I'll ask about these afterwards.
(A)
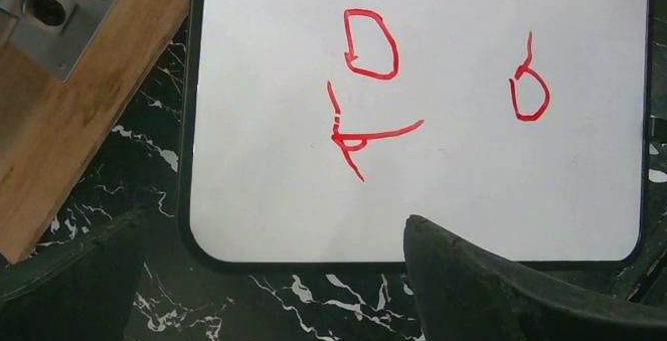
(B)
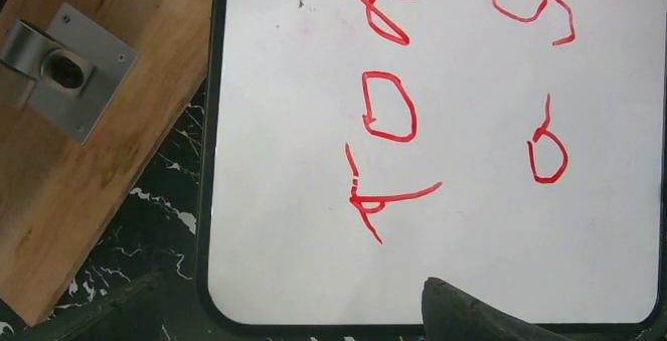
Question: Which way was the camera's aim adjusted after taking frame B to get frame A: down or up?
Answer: Down

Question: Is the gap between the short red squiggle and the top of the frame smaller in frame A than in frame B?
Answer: Yes

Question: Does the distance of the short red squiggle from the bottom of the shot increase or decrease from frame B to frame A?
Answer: Increase

